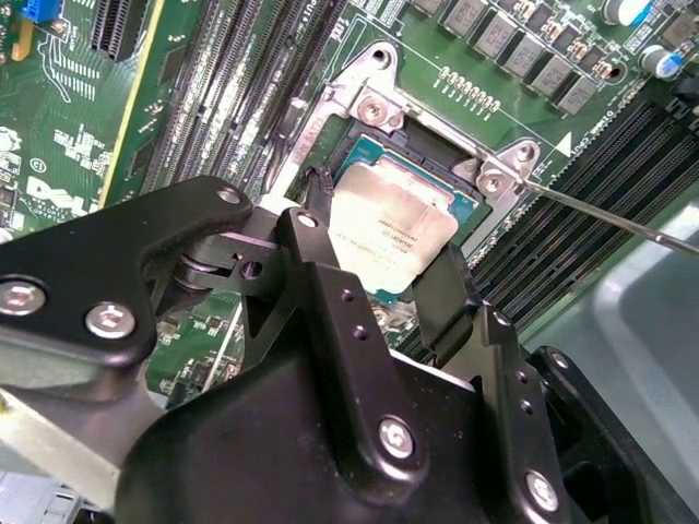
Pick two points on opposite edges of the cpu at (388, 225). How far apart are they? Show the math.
True size ≈ 4.4 cm
Edge pixels: (333, 192), (437, 254)
Size in the image = sqrt((437 - 333)^2 + (254 - 192)^2) = 121 px
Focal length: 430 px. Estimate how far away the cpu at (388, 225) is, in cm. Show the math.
Depth = focal length * true size / size in the image = 430 * 4.4 / 121 = 15.6 cm
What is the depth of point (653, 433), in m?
0.13
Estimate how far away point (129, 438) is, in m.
0.06
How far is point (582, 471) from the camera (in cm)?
9.6
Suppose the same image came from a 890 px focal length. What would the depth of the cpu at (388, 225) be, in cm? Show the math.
Depth = focal length * true size / size in the image = 890 * 4.4 / 121 = 32.4 cm
